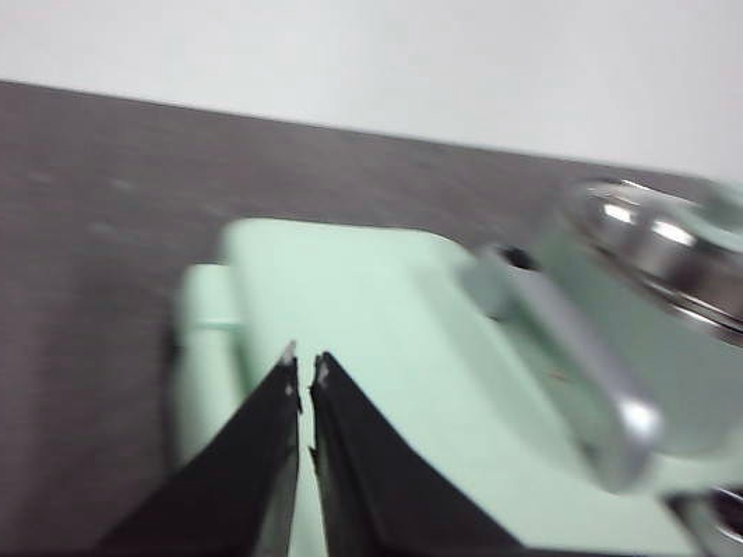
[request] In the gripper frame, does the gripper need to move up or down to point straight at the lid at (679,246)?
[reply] Down
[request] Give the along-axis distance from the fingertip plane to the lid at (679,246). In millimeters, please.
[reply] 229 millimeters
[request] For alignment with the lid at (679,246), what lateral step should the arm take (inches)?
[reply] Right by 8.3 inches
